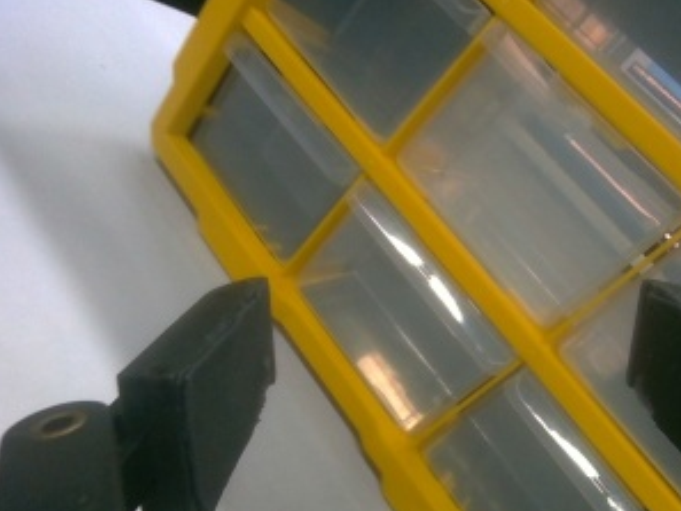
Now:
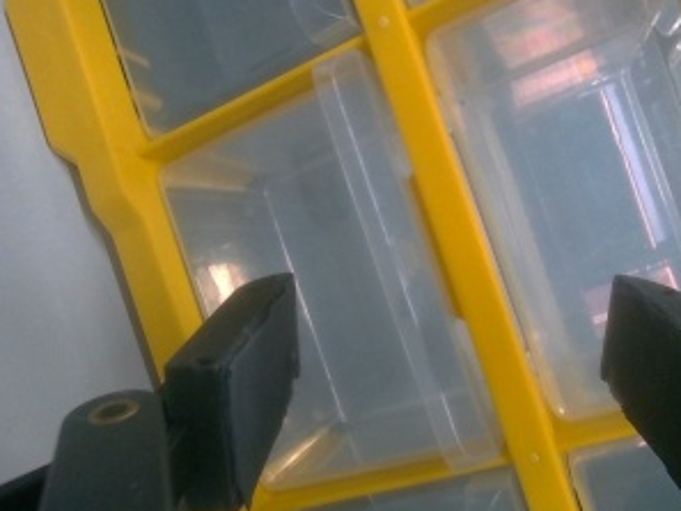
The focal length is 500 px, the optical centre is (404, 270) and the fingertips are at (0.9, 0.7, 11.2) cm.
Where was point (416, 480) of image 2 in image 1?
[476, 394]
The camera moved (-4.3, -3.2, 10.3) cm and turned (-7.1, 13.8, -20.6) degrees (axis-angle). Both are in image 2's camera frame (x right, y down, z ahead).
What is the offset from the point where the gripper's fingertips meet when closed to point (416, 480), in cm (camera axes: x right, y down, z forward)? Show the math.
Same point in image 1: (476, 394)
Lens distortion: small
Corrected for the turn = (476, 394) rotated by (7.1, -13.8, 20.6) degrees = (321, 327)
Parallax in y = 327 - 480 = -153 px
Pixels from centre = 327 - 270 = 57 px
Depth = (focal length * move down - pixels from centre * move ahead) / parallax = (500 * (-3.2) - 57 * 10.3) / (-153) = (-1600 - 587.1) / (-153) = -2187.1 / (-153) = 14.3 cm
Right of the camera = (x - centre x) * depth / focal length = (416 - 404) * 14.3 / 500 = 0.3 cm
Down from the camera = (y - centre y) * depth / focal length = (480 - 270) * 14.3 / 500 = 6.0 cm
From the fingertips = (right, down, depth) - fingertips = (0.3, 6.0, 14.3) - (0.9, 0.7, 11.2) = (-0.6, 5.3, 3.1) cm
Would closing now pinch that exact spot? no
